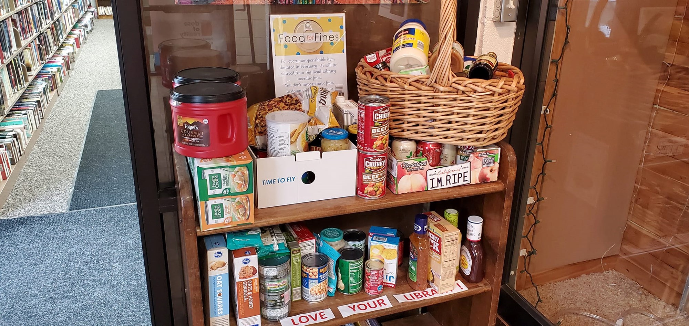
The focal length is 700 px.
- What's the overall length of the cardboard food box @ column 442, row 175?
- 1.0 feet
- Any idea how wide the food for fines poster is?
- 0.7 feet
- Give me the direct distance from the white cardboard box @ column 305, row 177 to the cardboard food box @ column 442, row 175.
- 1.2 feet
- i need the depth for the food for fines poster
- 6.3 feet
